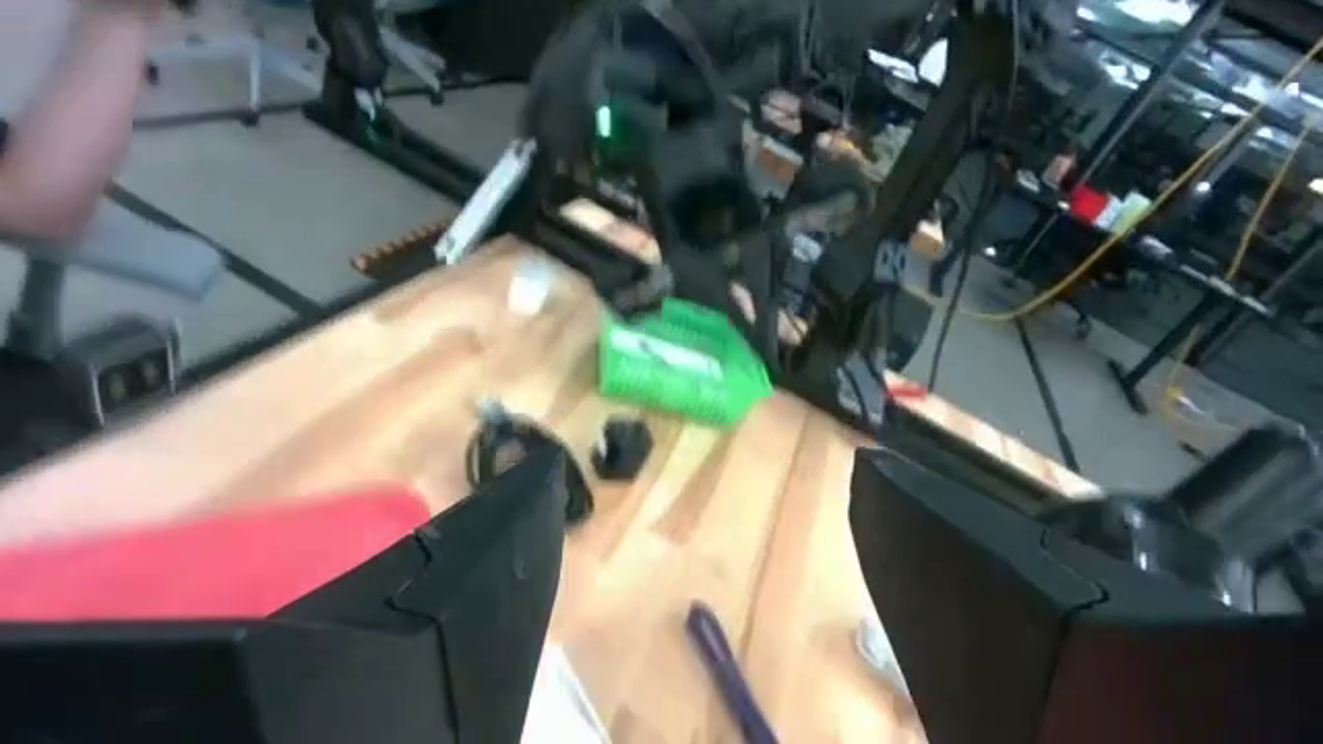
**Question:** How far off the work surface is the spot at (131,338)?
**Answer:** approximately 5.2 cm

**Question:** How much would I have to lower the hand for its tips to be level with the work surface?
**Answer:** approximately 27.3 cm

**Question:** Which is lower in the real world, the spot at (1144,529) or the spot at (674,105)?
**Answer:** the spot at (1144,529)

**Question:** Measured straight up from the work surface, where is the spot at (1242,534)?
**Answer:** approximately 21.1 cm

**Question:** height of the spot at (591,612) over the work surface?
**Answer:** approximately 0.0 cm

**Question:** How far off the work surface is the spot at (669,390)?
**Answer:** approximately 2.8 cm

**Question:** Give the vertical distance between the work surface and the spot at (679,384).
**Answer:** approximately 3.6 cm

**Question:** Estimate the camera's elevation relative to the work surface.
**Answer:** approximately 34.1 cm

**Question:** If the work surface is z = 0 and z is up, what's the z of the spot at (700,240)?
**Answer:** approximately 18.7 cm

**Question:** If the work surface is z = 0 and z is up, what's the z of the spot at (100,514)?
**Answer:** approximately 0.0 cm

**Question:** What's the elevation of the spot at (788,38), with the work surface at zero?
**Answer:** approximately 30.5 cm

